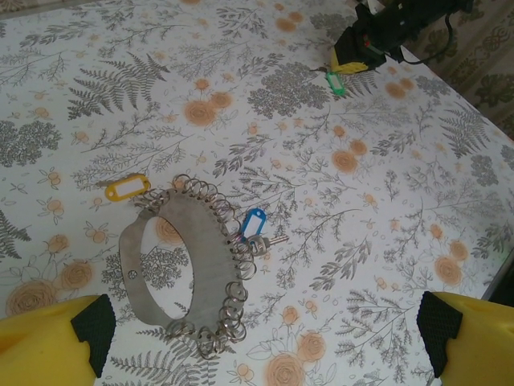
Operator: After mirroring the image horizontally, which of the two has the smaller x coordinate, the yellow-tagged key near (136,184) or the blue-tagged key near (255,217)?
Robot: The blue-tagged key.
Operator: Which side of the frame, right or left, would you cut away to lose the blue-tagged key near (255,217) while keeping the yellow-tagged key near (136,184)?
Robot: Right.
